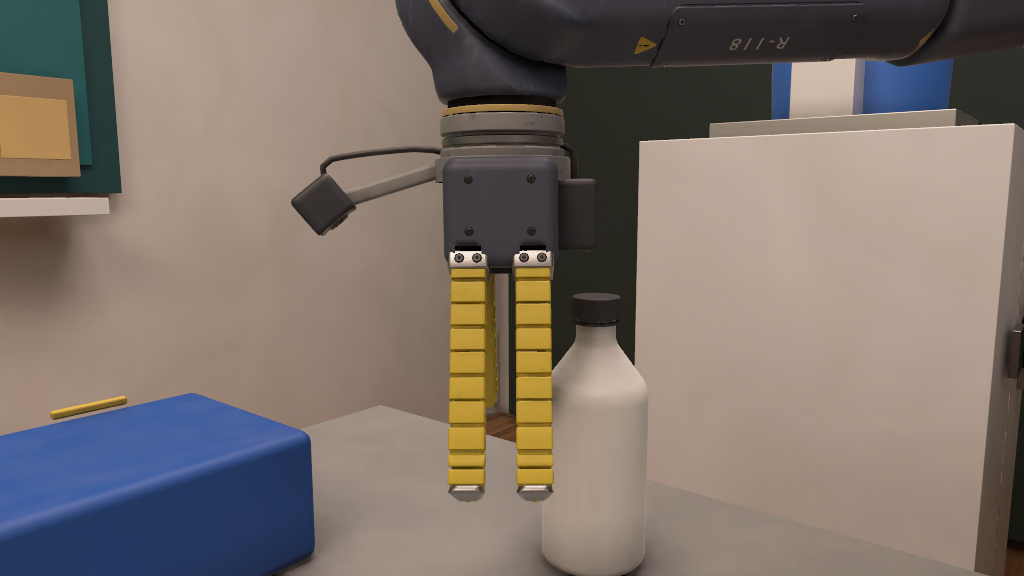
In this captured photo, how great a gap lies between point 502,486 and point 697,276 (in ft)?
2.757

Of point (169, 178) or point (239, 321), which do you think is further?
point (239, 321)

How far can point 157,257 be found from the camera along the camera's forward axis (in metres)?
2.035

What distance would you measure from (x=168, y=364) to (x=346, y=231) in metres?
0.742

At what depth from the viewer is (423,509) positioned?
22.32 inches

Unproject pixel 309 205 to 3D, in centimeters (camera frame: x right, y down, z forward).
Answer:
(-10.0, -4.1, 35.6)

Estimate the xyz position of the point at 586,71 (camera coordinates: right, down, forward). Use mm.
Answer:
(276, -803, 2676)

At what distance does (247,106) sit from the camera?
2208mm

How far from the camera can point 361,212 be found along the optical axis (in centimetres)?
258.2

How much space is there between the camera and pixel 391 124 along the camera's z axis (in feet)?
8.713

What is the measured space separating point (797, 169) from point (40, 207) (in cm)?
158.1

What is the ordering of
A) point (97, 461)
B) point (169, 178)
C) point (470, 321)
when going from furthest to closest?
point (169, 178), point (97, 461), point (470, 321)

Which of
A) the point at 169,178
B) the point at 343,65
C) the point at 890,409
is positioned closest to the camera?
the point at 890,409

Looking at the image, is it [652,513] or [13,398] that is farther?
[13,398]

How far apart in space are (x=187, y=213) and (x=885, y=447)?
1861 millimetres

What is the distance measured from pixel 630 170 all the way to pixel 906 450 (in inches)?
63.65

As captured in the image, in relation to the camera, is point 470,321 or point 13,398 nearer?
point 470,321

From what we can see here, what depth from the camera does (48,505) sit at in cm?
36.8

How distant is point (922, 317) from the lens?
1119 millimetres

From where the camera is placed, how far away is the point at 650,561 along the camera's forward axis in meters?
0.487

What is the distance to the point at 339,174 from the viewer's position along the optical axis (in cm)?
249.4

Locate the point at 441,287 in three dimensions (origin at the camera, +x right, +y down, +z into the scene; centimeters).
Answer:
(-28.7, -0.2, 293.2)

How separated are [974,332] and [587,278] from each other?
1.744 m
